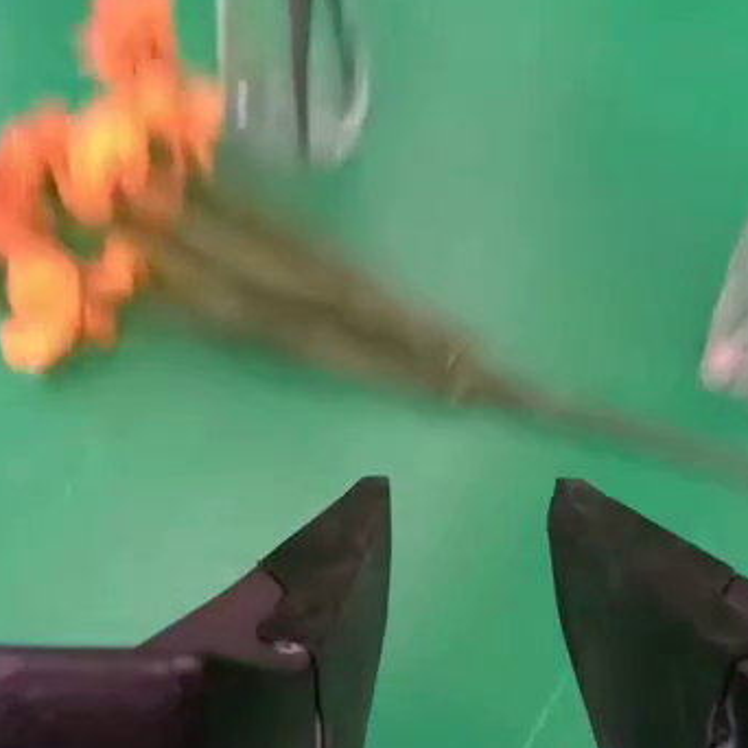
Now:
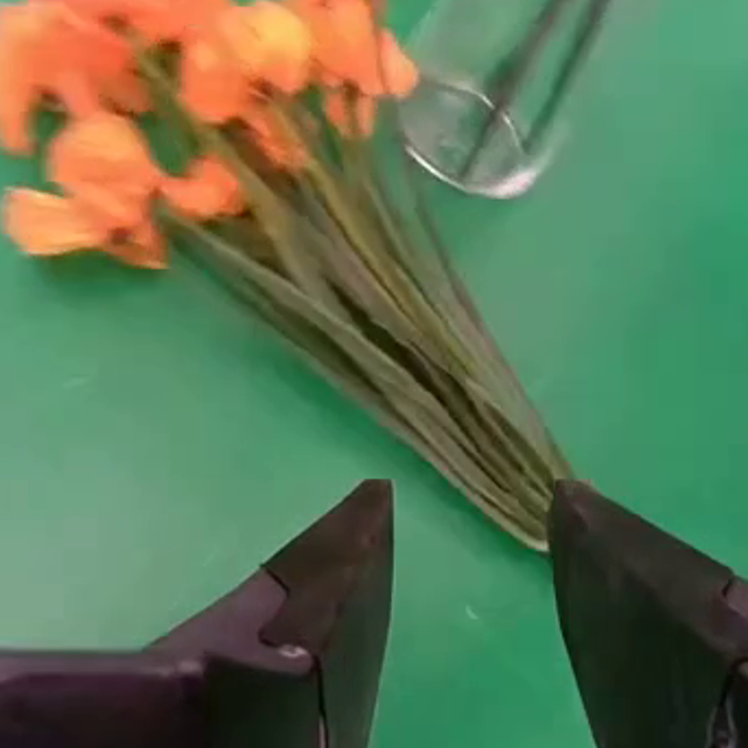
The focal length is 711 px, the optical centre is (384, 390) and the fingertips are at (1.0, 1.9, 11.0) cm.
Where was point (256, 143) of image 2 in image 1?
[140, 219]
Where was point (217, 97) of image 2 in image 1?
[97, 199]
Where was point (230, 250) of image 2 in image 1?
[163, 311]
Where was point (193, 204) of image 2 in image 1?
[116, 284]
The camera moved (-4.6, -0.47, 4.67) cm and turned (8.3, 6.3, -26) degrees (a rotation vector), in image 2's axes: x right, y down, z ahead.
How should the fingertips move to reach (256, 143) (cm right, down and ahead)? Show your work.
Same point in image 1: (140, 219)
Lens distortion: small
Without the rotation = (140, 219) rotated by (-8.3, -6.3, 26) degrees = (141, 211)
Shift in x = 141 − 256 = -115 px
Pixels from centre = 141 − 384 = -243 px
Depth = (focal length × move right − pixels from centre × move ahead) ÷ shift = (711 × (-4.6) − (-243) × 4.67) ÷ (-115) = (-3270.6 − (-1134.81)) ÷ (-115) = -2135.79 ÷ (-115) = 18.6 cm
Right of the camera = (x − centre x) × depth ÷ focal length = (256 − 384) × 18.6 ÷ 711 = -3.3 cm
Down from the camera = (y − centre y) × depth ÷ focal length = (143 − 390) × 18.6 ÷ 711 = -6.5 cm
From the fingertips = (right, down, depth) − fingertips = (-3.3, -6.5, 18.6) − (1.0, 1.9, 11.0) = (-4.3, -8.4, 7.6) cm
Between the fingers? no
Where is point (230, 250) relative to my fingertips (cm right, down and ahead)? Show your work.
Same point in image 1: (163, 311)
Lens distortion: small
Without the rotation = (163, 311) rotated by (-8.3, -6.3, 26) degrees = (117, 301)
Shift in x = 117 − 230 = -113 px
Pixels from centre = 117 − 384 = -267 px
Depth = (focal length × move right − pixels from centre × move ahead) ÷ shift = (711 × (-4.6) − (-267) × 4.67) ÷ (-113) = (-3270.6 − (-1246.89)) ÷ (-113) = -2023.71 ÷ (-113) = 17.9 cm
Right of the camera = (x − centre x) × depth ÷ focal length = (230 − 384) × 17.9 ÷ 711 = -3.9 cm
Down from the camera = (y − centre y) × depth ÷ focal length = (250 − 390) × 17.9 ÷ 711 = -3.5 cm
From the fingertips = (right, down, depth) − fingertips = (-3.9, -3.5, 17.9) − (1.0, 1.9, 11.0) = (-4.9, -5.4, 6.9) cm
Between the fingers? no
